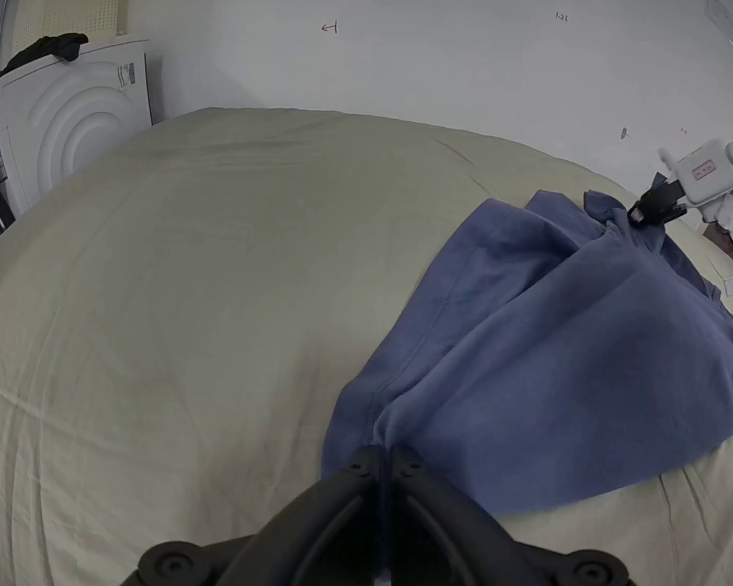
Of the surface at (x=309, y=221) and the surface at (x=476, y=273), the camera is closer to the surface at (x=476, y=273).
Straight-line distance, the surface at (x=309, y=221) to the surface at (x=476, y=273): 14.0 centimeters.
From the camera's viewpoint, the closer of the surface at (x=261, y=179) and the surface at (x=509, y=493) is the surface at (x=509, y=493).
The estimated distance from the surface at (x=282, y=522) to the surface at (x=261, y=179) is 32.2 centimeters.
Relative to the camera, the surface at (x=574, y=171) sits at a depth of 61.1 centimeters.
